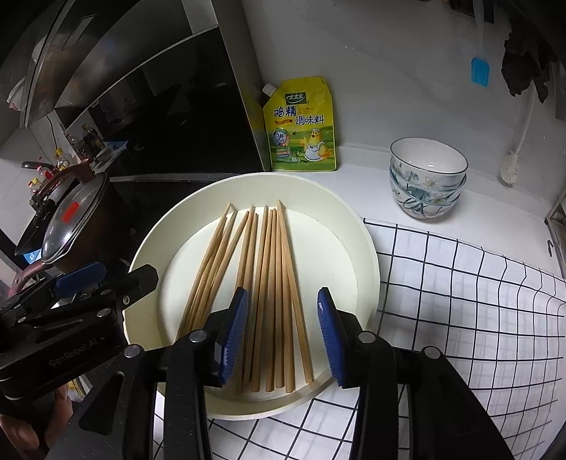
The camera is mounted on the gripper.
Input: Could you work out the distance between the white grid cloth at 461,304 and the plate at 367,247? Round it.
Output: I'd say 0.17 m.
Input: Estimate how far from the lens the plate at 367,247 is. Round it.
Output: The plate at 367,247 sits about 0.21 m away.
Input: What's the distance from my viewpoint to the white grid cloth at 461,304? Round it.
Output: Roughly 0.21 m.
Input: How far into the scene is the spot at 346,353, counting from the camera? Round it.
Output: Close to 0.07 m.
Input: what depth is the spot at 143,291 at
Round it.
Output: I'd say 0.12 m.
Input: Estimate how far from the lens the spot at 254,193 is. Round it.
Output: It's roughly 0.32 m from the lens.
